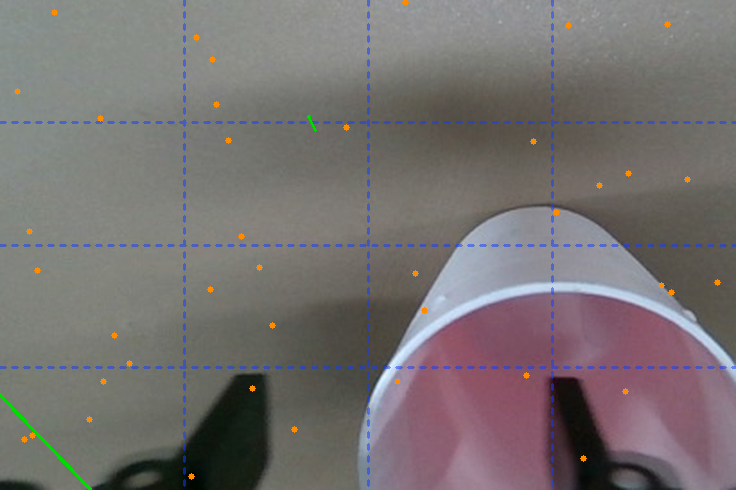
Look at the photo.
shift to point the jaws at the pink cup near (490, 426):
right: 2.1 cm, down: 1.4 cm
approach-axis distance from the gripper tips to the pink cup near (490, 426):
1.9 cm
